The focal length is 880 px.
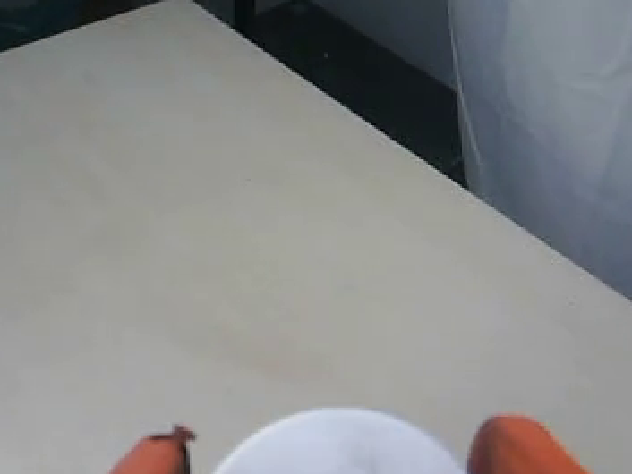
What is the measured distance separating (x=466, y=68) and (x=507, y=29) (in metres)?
0.073

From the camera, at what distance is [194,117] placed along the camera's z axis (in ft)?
2.204

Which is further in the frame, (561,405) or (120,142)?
(120,142)

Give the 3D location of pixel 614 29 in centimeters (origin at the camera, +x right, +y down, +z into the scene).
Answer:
(18.4, -12.8, 54.5)

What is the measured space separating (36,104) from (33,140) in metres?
0.045

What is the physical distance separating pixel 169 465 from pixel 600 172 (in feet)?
1.765

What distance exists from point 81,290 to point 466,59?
0.348 m

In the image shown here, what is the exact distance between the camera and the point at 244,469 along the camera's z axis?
104 millimetres

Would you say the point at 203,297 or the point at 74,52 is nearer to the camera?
the point at 203,297

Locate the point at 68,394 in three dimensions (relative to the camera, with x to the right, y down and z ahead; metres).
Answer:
(-0.133, 0.085, 0.478)

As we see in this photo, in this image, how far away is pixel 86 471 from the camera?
1.451 feet

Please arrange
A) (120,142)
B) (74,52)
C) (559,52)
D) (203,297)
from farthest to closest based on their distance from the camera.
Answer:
1. (74,52)
2. (120,142)
3. (559,52)
4. (203,297)

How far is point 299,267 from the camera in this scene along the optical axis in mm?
553

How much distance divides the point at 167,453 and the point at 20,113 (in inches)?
23.99

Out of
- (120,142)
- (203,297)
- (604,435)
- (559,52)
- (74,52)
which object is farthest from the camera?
(74,52)

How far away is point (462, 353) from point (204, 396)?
0.148 metres

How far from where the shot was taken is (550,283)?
54.7 centimetres

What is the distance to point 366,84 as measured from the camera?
1.071 meters

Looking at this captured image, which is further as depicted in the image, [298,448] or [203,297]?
[203,297]

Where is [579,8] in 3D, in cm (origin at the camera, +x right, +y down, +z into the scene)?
(16.7, -14.5, 56.3)

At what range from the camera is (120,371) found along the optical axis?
0.490 m

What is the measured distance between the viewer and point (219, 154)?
639 mm

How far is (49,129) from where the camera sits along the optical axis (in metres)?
0.656
